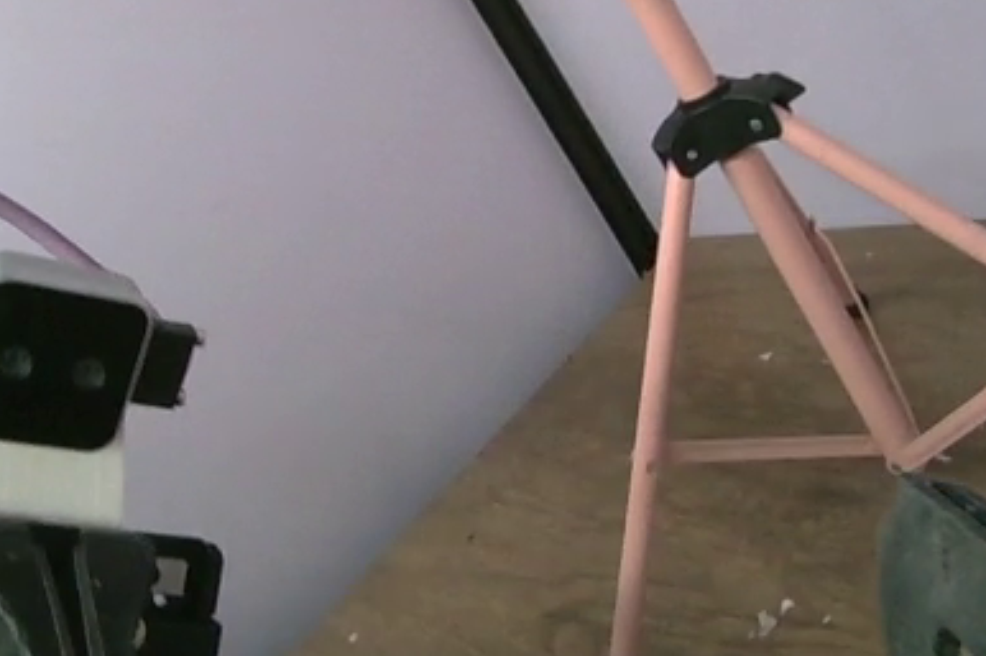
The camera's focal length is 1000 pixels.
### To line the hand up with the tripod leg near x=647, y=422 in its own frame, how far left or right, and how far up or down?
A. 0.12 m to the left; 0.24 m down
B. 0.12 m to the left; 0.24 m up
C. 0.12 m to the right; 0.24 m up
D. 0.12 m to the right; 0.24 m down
D

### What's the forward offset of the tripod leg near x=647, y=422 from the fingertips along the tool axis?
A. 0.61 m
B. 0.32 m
B

